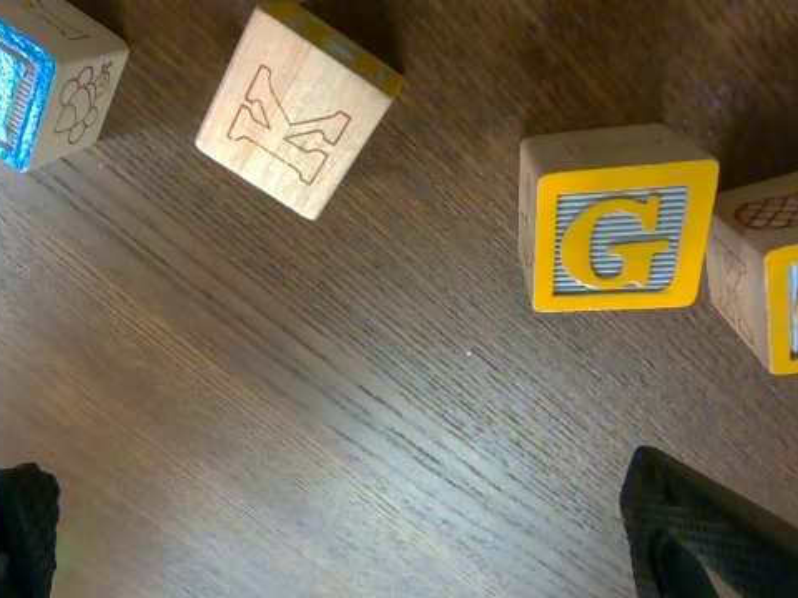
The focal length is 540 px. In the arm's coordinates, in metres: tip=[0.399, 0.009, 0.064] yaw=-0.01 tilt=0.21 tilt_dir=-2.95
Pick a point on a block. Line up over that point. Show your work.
Block: at (306, 93)
Where the gripper would land: (370, 302)
Offset right in the image ≈ -0.012 m
Offset up in the image ≈ 0.061 m
Image right, in the arm's axes = (cos(yaw), sin(yaw)) = (cos(-0.01), sin(-0.01)) = (1.000, -0.010)
Image up, in the arm's axes = (-sin(yaw), cos(yaw)) = (0.010, 1.000)
Move = offset right · image right + offset up · image up = -0.012 · (1.000, -0.010) + 0.061 · (0.010, 1.000) = (-0.011, 0.061) m
Target = tip + move = (0.399, 0.009) + (-0.011, 0.061) = (0.388, 0.070) m
Length of the move = √((-0.011)² + 0.061²) = 0.062 m
Lined up already (within 0.02 m)? 0.062 ≥ 0.02, so no
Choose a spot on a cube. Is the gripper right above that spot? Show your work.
Cube: at (615, 183)
Where the gripper would land: (370, 302)
Offset right in the image ≈ 0.049 m
Offset up in the image ≈ 0.046 m
Image right, in the arm's axes = (cos(yaw), sin(yaw)) = (cos(-0.01), sin(-0.01)) = (1.000, -0.010)
Image up, in the arm's axes = (-sin(yaw), cos(yaw)) = (0.010, 1.000)
Move = offset right · image right + offset up · image up = 0.049 · (1.000, -0.010) + 0.046 · (0.010, 1.000) = (0.049, 0.046) m
Target = tip + move = (0.399, 0.009) + (0.049, 0.046) = (0.448, 0.055) m
Length of the move = √(0.049² + 0.046²) = 0.067 m
Lined up (within 0.02 m)? 0.067 ≥ 0.02, so no
